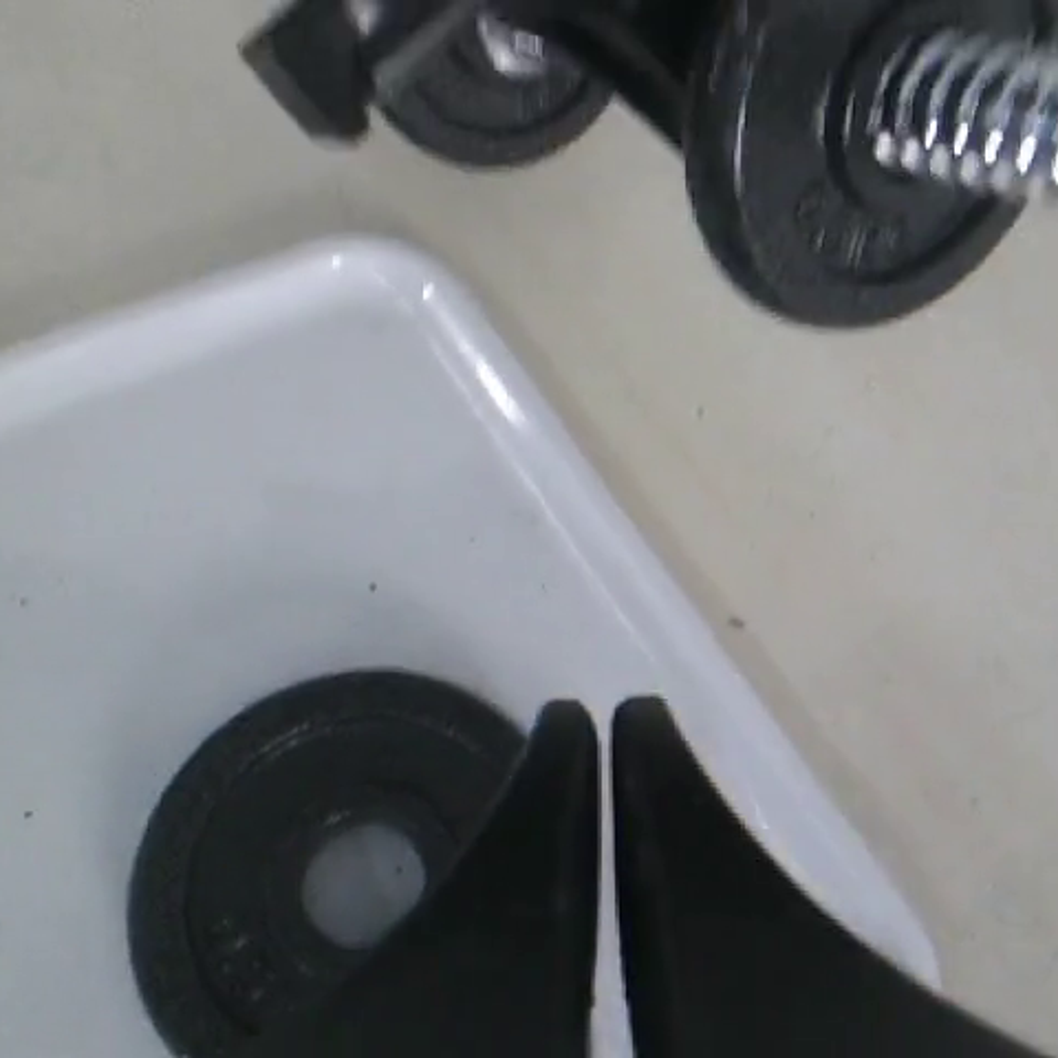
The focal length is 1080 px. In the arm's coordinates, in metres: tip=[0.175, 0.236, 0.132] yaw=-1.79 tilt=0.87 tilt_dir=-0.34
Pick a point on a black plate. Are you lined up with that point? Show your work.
Black plate: at (221, 884)
Going straight down, the gripper lands at: (510, 934)
Gap right in the image ≈ -0.060 m
Gap up in the image ≈ 0.006 m
Image right, in the arm's axes = (cos(yaw), sin(yaw)) = (cos(-1.79), sin(-1.79)) = (-0.217, -0.976)
Image up, in the arm's axes = (-sin(yaw), cos(yaw)) = (0.976, -0.217)
Move = gap right × image right + gap up × image up = -0.060 × (-0.217, -0.976) + 0.006 × (0.976, -0.217) = (0.019, 0.057) m
New position = tip + move = (0.175, 0.236) + (0.019, 0.057) = (0.194, 0.293) m
Length of the move = √(0.019² + 0.057²) = 0.060 m
Lined up (within 0.02 m)? 0.060 ≥ 0.02, so no
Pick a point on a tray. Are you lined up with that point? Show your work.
Tray: at (177, 488)
Going straight down, the gripper lands at: (510, 934)
Gap right in the image ≈ -0.091 m
Gap up in the image ≈ 0.103 m
Image right, in the arm's axes = (cos(yaw), sin(yaw)) = (cos(-1.79), sin(-1.79)) = (-0.217, -0.976)
Image up, in the arm's axes = (-sin(yaw), cos(yaw)) = (0.976, -0.217)
Move = gap right × image right + gap up × image up = -0.091 × (-0.217, -0.976) + 0.103 × (0.976, -0.217) = (0.120, 0.066) m
New position = tip + move = (0.175, 0.236) + (0.120, 0.066) = (0.295, 0.302) m
Length of the move = √(0.120² + 0.066²) = 0.137 m
Lined up (within 0.02 m)? 0.137 ≥ 0.02, so no
